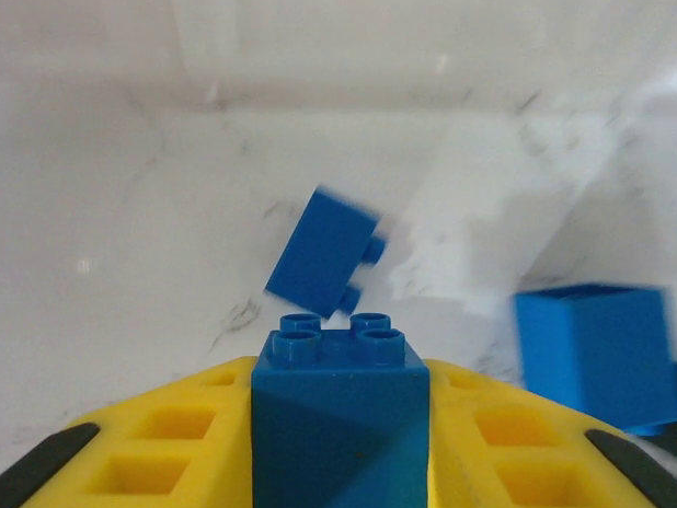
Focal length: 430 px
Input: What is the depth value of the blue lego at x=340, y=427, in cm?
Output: 8 cm.
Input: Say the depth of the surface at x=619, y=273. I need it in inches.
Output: 6 in.
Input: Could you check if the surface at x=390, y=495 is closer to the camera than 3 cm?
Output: Nope.
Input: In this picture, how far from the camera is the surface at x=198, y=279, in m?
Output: 0.14 m.
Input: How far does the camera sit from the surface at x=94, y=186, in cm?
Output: 14 cm.
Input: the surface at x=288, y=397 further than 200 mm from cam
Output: Nope.
